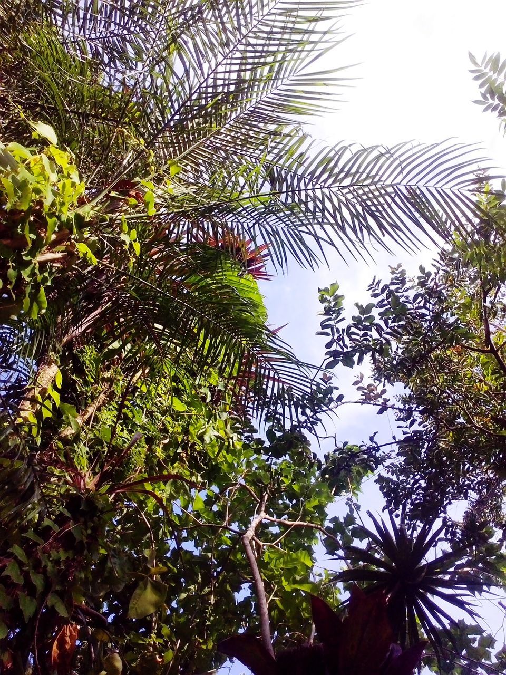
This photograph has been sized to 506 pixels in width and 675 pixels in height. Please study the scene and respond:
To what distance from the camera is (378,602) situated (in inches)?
34.2

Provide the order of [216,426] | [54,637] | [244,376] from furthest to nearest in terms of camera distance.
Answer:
[216,426]
[244,376]
[54,637]

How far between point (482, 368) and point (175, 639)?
2334 mm

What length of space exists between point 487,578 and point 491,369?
1.21 meters

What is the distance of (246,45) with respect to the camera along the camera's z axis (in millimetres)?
2352

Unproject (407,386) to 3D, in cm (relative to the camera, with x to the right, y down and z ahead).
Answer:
(102, 33, 300)

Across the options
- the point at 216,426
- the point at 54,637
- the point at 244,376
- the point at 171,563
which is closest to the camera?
the point at 54,637

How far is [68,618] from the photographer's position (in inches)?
54.5

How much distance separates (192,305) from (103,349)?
0.72 m

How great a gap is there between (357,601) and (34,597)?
102 cm

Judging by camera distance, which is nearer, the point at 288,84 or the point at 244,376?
the point at 244,376

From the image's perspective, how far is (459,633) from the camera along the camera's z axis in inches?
103

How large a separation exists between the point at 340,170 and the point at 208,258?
2.44ft

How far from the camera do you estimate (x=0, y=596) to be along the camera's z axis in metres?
1.26

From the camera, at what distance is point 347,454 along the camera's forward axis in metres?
2.93

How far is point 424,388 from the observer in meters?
2.85

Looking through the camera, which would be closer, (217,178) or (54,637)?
(54,637)

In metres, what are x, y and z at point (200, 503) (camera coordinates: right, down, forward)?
(-0.31, 0.97, 2.64)

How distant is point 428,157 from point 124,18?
2.11 meters

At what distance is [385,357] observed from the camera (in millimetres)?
2980

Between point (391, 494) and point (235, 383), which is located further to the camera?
point (391, 494)

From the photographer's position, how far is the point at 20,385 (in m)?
2.29

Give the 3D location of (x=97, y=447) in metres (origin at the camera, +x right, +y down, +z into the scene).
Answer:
(-0.77, 0.54, 2.25)
